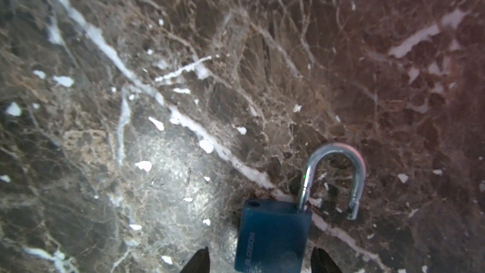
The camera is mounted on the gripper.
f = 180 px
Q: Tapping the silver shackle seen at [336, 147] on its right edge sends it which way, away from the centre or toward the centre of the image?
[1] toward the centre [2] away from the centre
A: 1
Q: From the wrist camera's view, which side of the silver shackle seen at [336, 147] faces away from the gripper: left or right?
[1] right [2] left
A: 1
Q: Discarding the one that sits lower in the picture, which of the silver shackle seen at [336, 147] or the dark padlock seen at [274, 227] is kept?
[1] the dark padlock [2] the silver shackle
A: 2
